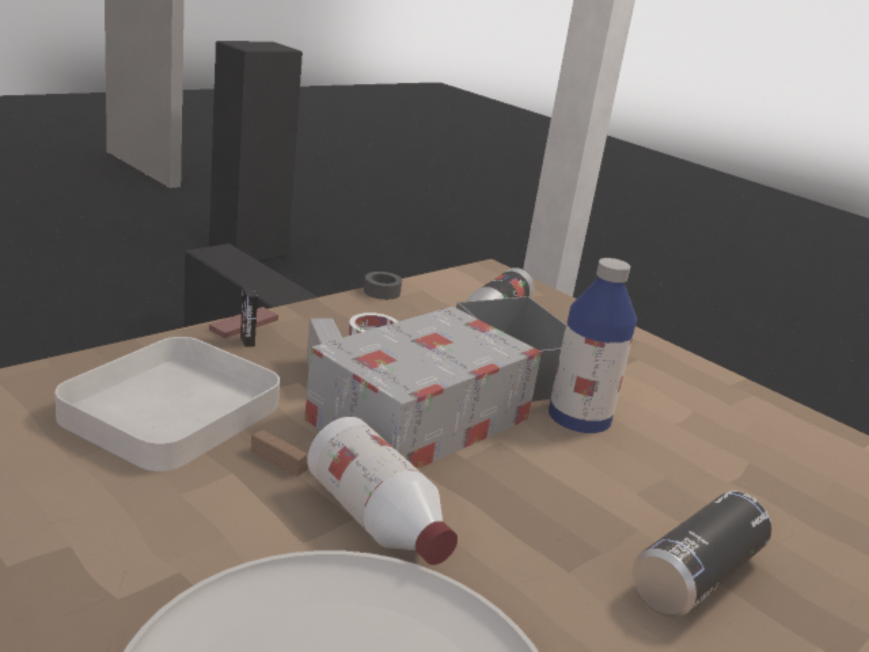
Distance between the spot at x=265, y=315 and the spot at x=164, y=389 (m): 0.193 m
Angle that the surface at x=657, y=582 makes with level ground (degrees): 90°
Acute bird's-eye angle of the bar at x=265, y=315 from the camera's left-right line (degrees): 52°
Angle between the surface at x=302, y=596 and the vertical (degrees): 78°
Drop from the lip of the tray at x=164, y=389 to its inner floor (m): 0.026 m
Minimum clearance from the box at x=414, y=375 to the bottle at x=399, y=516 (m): 0.007 m
